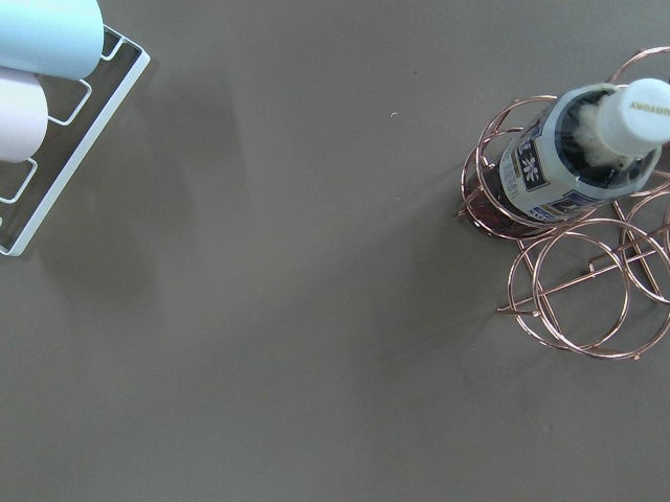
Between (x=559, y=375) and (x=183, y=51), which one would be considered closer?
(x=559, y=375)

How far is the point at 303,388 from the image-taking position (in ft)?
1.365

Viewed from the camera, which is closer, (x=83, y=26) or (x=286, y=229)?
(x=83, y=26)

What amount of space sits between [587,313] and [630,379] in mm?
63

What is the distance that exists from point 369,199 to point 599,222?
193mm

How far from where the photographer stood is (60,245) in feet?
1.460

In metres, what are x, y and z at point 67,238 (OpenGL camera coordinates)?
(-0.245, 0.014, -0.445)

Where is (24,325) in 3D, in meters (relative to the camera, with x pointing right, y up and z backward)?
(-0.281, -0.065, -0.439)

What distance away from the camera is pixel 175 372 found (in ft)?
1.394

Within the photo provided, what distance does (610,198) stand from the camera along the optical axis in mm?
250

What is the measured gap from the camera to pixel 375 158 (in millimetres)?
433

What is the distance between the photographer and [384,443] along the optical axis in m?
0.406

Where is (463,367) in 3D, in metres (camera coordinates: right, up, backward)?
(0.107, -0.096, -0.409)

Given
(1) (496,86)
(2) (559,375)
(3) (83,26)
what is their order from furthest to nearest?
(1) (496,86), (2) (559,375), (3) (83,26)

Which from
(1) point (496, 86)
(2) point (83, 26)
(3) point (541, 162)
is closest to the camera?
(3) point (541, 162)

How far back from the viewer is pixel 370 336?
417 mm

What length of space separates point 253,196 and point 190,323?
0.126m

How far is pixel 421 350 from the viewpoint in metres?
0.413

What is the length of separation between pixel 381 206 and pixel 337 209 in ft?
0.127

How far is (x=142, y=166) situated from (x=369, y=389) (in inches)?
11.24

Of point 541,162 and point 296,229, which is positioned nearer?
point 541,162

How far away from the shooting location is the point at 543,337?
409 millimetres

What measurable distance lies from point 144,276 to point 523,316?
1.090 ft
